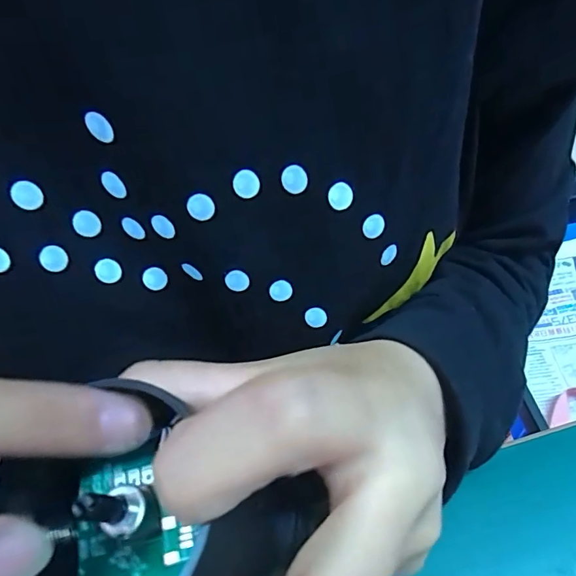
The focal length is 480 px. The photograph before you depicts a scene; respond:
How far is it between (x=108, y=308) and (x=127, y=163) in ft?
0.175

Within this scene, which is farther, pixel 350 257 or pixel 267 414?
pixel 350 257

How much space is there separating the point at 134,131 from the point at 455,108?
0.333ft

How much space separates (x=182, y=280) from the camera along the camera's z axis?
0.628ft

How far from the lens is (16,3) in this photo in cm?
15.6

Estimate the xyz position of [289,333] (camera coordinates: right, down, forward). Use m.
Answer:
(0.002, 0.020, 0.191)

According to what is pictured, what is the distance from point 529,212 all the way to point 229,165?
16.8cm

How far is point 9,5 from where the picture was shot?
156 millimetres

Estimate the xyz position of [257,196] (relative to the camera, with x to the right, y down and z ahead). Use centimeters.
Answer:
(-0.9, -2.7, 17.1)

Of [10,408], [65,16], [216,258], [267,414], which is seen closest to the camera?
[267,414]

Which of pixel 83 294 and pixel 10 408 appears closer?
pixel 10 408

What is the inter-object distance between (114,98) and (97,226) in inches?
1.70

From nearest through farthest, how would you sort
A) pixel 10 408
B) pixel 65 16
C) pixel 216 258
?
pixel 10 408 < pixel 65 16 < pixel 216 258

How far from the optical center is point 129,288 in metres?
0.192

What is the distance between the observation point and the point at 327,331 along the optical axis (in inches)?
7.53

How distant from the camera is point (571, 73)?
0.193 meters

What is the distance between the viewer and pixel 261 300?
18.6 cm

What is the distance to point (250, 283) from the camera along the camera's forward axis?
0.598 ft

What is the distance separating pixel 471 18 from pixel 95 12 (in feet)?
0.342

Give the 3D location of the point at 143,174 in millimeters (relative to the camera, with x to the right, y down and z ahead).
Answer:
(-43, -32, 169)

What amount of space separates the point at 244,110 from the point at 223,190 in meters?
0.024

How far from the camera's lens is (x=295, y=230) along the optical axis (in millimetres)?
175

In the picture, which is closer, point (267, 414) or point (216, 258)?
point (267, 414)
